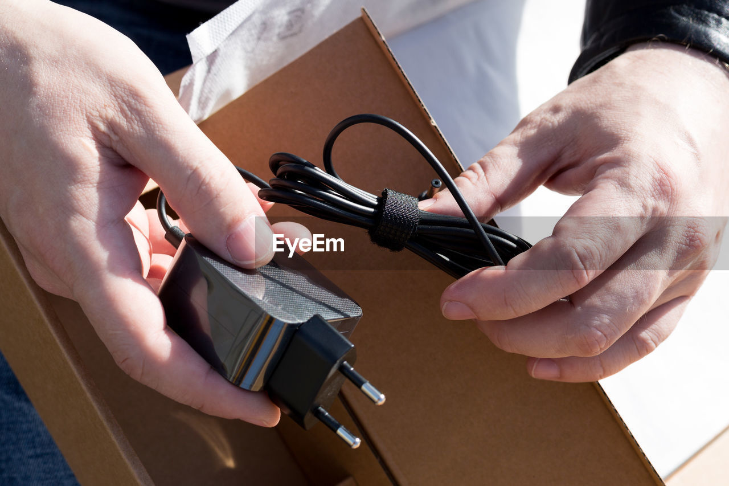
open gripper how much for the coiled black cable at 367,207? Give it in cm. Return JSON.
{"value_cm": 4.0}
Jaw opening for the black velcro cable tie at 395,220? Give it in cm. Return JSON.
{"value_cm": 1.4}
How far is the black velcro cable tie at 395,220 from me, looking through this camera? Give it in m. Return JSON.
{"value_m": 0.233}
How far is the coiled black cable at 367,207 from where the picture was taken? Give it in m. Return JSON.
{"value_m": 0.239}
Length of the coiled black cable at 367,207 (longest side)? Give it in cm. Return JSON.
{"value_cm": 12.8}
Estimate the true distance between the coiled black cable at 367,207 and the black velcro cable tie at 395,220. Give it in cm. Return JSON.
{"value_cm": 1.2}
